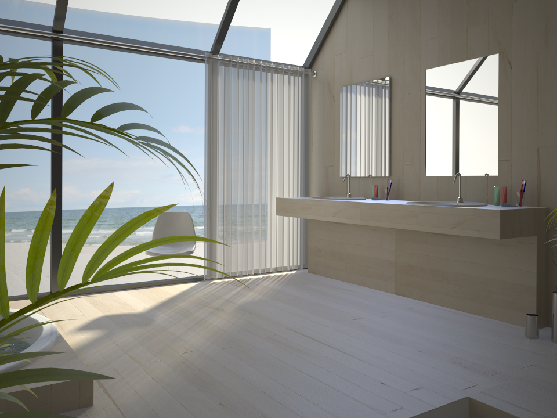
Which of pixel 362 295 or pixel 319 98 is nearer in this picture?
pixel 362 295

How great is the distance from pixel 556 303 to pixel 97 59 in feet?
44.3

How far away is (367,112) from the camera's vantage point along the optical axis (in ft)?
15.2

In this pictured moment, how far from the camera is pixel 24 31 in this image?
3.79 meters

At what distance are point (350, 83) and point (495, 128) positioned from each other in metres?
1.63

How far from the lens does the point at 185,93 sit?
14.7 metres

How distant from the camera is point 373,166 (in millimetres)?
4600

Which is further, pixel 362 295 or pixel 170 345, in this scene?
pixel 362 295

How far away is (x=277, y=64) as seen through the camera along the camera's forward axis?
16.6 ft

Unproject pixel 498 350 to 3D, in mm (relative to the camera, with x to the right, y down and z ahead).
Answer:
(1229, 786, 2900)

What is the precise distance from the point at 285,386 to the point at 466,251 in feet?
6.29

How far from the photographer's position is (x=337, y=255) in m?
4.89

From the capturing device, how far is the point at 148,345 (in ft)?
9.78

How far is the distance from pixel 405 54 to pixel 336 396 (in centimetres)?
303

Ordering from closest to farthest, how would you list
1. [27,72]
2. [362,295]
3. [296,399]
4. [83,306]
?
[296,399] < [83,306] < [362,295] < [27,72]

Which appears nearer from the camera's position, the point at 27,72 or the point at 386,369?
the point at 386,369

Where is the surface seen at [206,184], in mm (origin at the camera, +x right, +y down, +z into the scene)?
(-663, -222, 4718)

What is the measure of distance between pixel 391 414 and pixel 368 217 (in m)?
2.00

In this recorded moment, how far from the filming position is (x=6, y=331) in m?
3.09

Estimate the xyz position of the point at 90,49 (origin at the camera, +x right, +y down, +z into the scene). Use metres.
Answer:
(-5.09, -4.32, 13.78)

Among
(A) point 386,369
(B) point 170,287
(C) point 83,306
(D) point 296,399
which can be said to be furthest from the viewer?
(B) point 170,287

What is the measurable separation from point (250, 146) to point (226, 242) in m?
0.96

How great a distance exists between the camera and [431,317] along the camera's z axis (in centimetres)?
357
